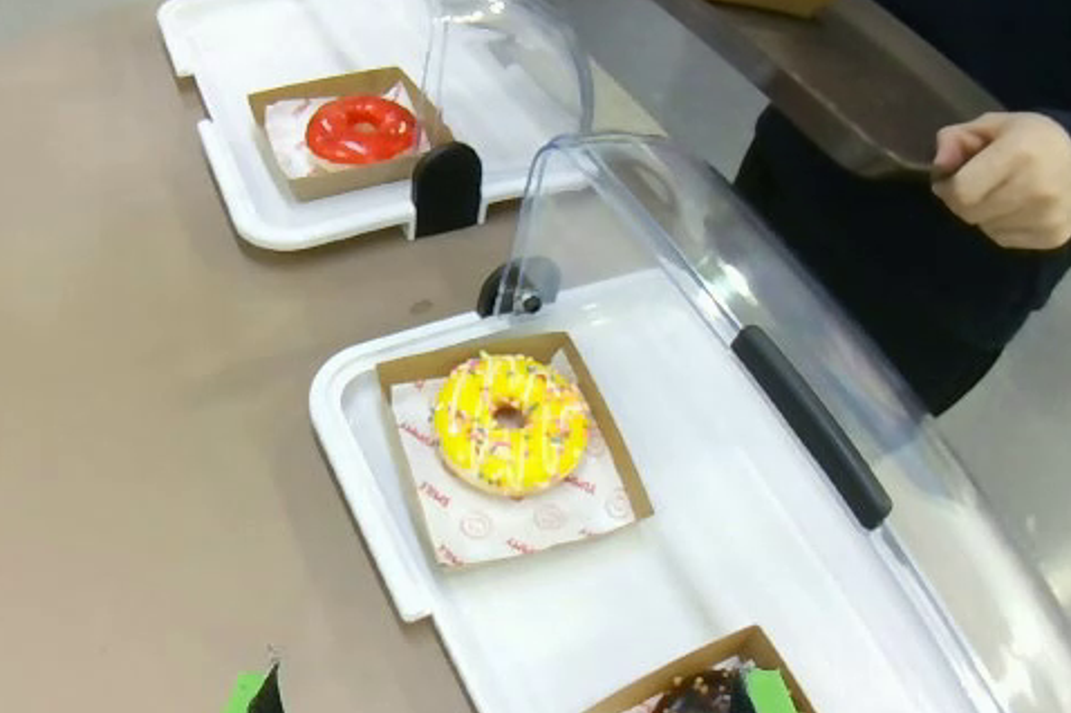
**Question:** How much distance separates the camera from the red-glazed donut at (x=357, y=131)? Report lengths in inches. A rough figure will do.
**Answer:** The depth is 24 inches.

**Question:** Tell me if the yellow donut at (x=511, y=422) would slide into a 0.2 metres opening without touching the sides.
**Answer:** Yes

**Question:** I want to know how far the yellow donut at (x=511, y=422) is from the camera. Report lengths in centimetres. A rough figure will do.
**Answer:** Roughly 48 centimetres.

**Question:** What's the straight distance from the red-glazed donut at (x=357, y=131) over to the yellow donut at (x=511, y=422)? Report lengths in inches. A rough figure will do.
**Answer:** Close to 12 inches.

